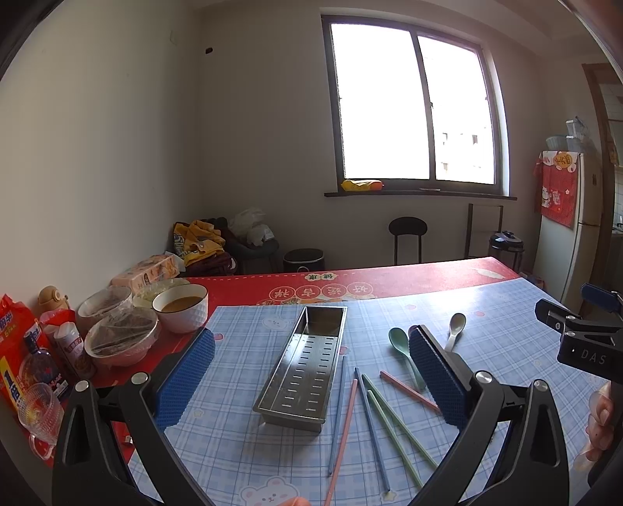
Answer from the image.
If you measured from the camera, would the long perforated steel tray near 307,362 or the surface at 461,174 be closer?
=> long perforated steel tray near 307,362
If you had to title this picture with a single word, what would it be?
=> Tabletop
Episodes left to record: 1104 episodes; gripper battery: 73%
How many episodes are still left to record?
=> There are 1104 episodes left to record.
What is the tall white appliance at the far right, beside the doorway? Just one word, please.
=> Refrigerator
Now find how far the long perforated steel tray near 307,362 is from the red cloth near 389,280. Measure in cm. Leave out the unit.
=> 39.8
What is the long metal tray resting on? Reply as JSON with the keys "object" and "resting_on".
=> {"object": "long metal tray", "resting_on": "blue checked tablecloth"}
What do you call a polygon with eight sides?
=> An octagon
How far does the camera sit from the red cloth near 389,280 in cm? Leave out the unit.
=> 69.1
